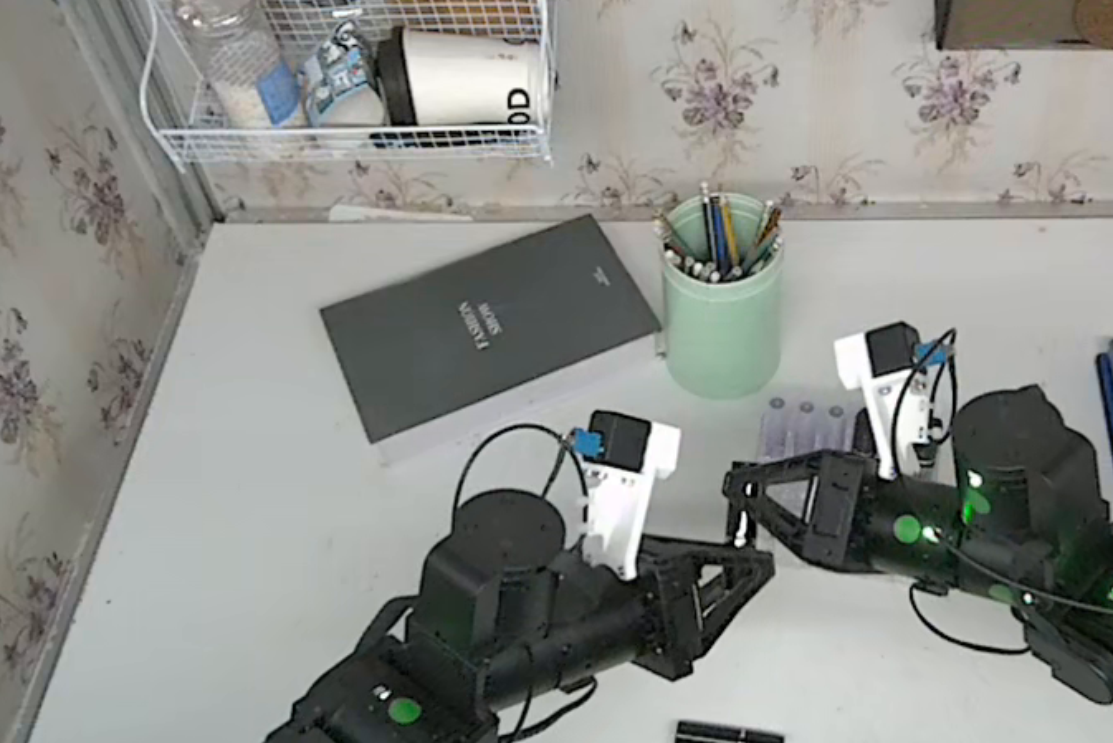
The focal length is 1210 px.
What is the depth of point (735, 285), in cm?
96.2
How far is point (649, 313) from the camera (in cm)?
109.3
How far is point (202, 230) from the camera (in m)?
1.24
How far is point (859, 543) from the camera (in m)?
0.68
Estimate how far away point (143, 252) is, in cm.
116.5
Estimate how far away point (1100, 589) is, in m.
0.62
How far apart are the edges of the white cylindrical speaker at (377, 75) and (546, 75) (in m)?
0.13
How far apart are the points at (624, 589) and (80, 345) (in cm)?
66.2
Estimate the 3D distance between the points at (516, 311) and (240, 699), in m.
0.56
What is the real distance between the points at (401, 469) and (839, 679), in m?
0.41
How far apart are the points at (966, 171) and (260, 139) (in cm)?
67.6
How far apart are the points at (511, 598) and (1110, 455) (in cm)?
62.9
